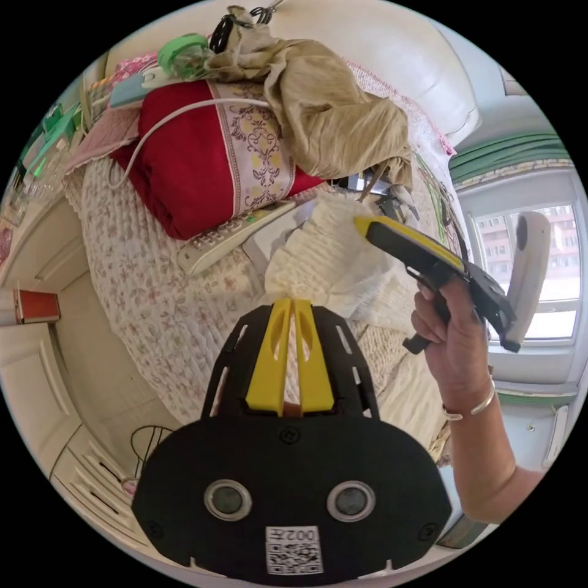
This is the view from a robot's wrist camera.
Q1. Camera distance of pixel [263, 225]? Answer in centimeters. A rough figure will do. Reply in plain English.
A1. The z-distance from the camera to pixel [263, 225] is 18 cm.

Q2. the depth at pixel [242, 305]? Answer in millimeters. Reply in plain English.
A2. Pixel [242, 305] is at a depth of 190 mm.

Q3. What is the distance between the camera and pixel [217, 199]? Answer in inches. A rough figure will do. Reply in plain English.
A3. Relative to the camera, pixel [217, 199] sits at a depth of 5 in.

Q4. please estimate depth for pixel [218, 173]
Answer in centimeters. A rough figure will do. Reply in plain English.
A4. Pixel [218, 173] is at a depth of 12 cm.

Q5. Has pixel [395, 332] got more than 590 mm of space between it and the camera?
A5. No.

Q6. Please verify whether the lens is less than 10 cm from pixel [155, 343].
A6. No.

